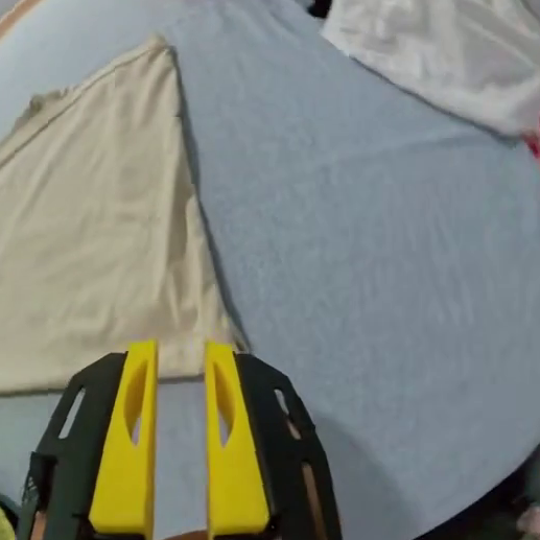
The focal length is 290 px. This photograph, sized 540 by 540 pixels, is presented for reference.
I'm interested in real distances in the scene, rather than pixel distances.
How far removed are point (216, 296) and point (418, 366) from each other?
20.8 centimetres

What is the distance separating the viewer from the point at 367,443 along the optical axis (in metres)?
0.249

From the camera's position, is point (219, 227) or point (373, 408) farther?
point (219, 227)

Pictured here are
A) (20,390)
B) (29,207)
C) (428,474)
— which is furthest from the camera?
(29,207)

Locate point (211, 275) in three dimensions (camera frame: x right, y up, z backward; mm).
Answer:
(-58, -4, -293)

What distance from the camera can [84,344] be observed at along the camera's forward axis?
302 millimetres

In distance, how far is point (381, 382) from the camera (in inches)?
10.35

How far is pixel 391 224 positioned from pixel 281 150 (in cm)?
14.0

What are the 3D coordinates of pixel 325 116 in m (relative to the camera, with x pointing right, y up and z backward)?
(0.072, 0.182, -0.340)

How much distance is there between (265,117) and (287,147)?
0.178ft

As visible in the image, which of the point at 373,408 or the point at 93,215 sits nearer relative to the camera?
the point at 373,408

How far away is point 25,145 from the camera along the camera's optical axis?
0.434 m

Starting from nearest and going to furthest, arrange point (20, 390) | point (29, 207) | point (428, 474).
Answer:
point (428, 474), point (20, 390), point (29, 207)

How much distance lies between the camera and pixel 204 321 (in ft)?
0.923

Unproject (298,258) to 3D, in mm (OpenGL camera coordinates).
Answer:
(28, 12, -303)

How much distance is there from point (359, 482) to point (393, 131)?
373 mm

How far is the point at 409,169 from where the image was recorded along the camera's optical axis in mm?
311

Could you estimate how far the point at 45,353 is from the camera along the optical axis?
12.22 inches

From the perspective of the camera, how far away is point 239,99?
36.4 centimetres

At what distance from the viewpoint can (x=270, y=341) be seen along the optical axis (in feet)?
0.938

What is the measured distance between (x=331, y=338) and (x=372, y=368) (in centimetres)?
4.8

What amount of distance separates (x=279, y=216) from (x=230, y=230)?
0.054 meters
